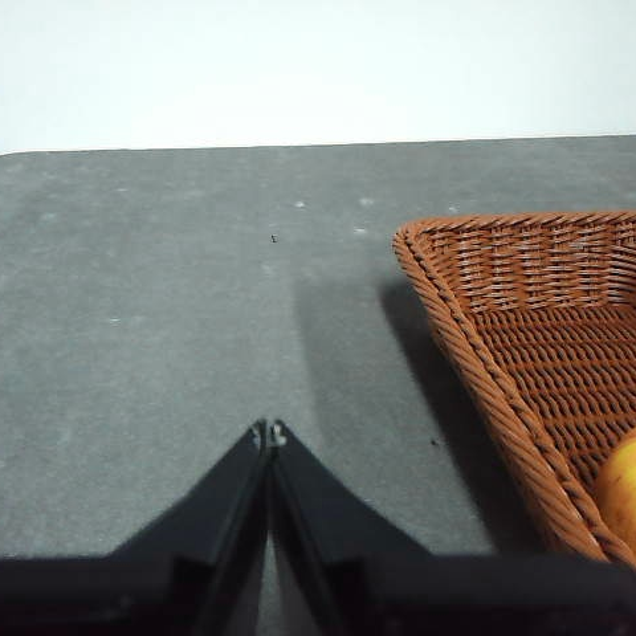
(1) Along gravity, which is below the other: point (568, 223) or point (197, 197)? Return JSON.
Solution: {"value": "point (197, 197)"}
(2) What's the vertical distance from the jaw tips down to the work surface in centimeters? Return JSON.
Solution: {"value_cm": 12.3}
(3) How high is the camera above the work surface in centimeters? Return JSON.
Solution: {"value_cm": 21.3}
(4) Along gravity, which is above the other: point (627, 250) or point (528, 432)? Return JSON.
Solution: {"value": "point (528, 432)"}
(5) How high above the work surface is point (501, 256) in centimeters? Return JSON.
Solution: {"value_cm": 4.0}
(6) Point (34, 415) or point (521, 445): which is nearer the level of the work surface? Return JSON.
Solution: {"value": "point (34, 415)"}
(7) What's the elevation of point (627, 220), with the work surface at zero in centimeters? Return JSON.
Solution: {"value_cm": 5.8}
